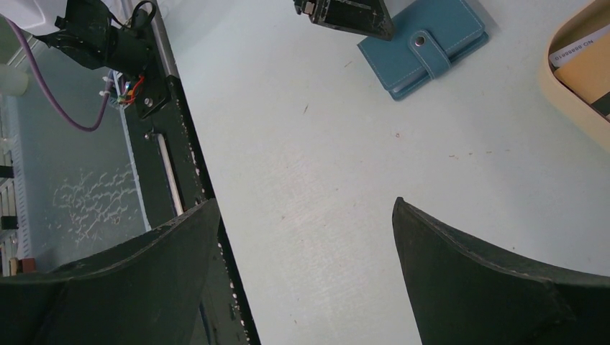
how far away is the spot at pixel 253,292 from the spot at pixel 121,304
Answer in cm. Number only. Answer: 32.9
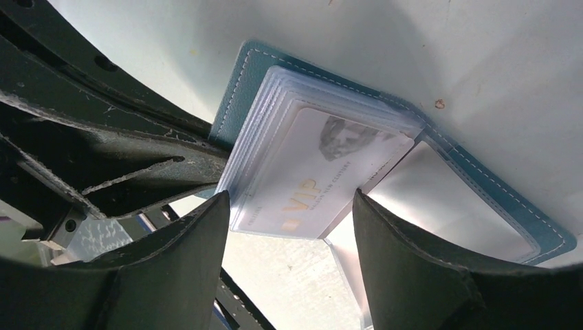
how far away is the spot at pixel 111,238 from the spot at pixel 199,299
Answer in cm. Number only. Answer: 42.5
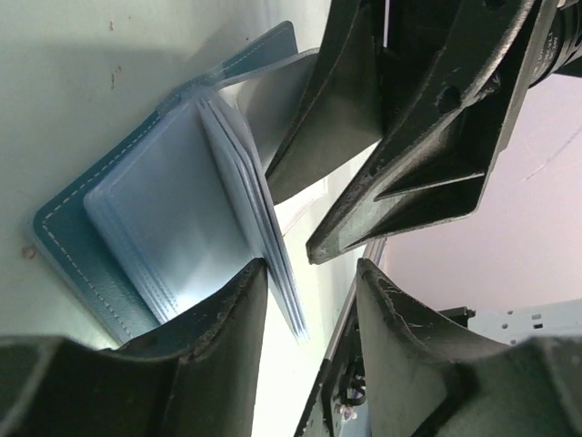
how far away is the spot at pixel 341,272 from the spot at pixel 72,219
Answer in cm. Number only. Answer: 34.1
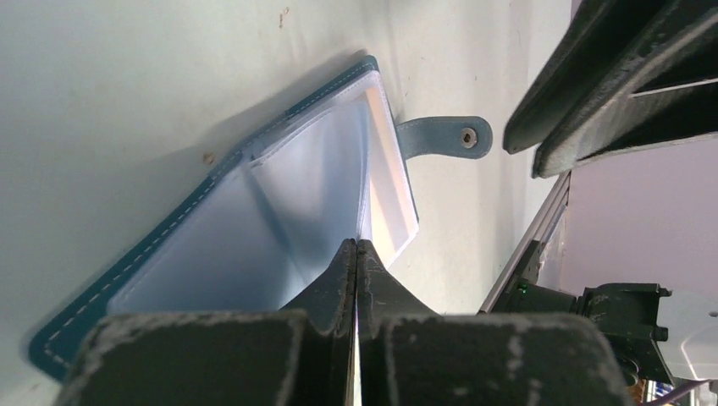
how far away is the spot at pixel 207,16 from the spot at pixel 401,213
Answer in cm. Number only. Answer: 12.0
